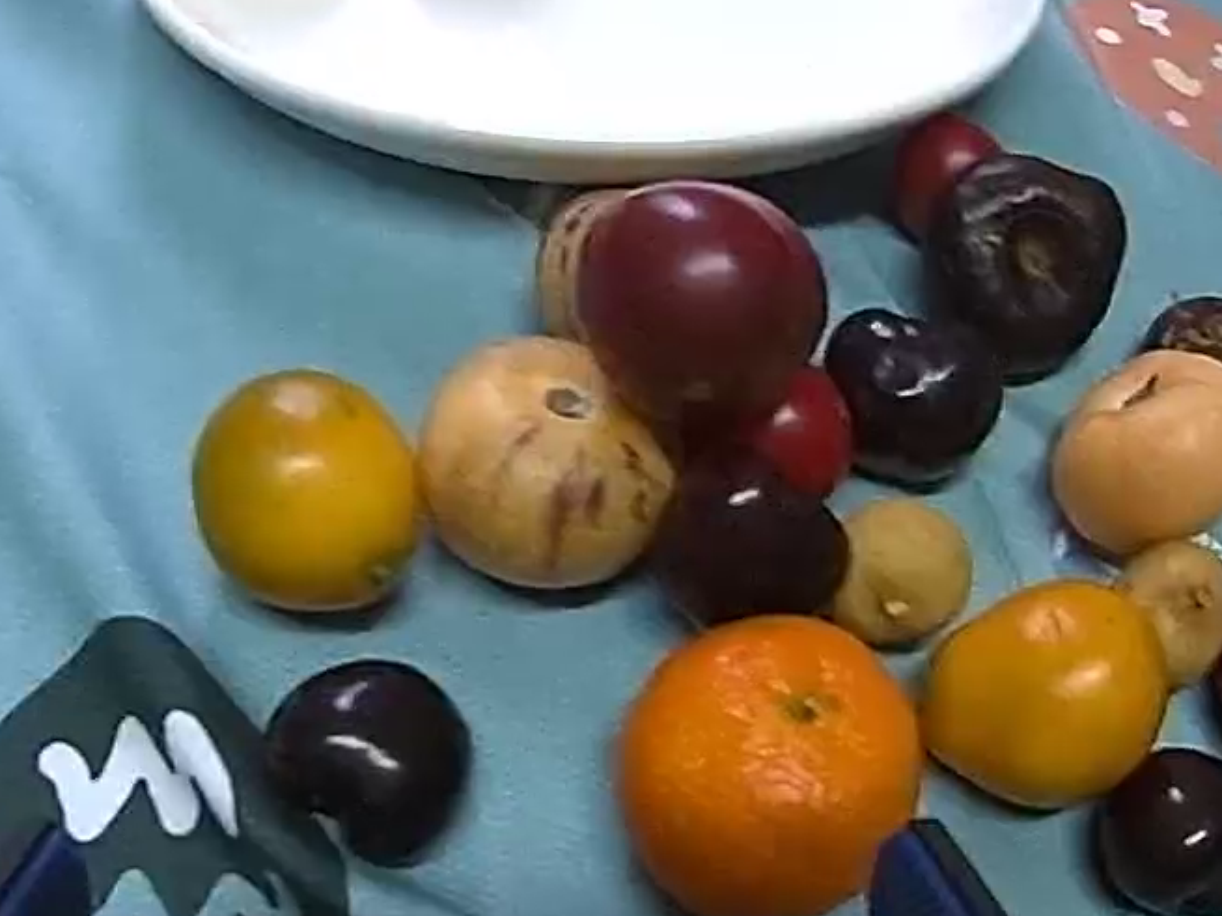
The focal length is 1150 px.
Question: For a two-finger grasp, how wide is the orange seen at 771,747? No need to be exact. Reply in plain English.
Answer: 0.04 meters

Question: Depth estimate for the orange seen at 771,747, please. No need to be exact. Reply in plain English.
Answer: Somewhere near 0.15 meters.

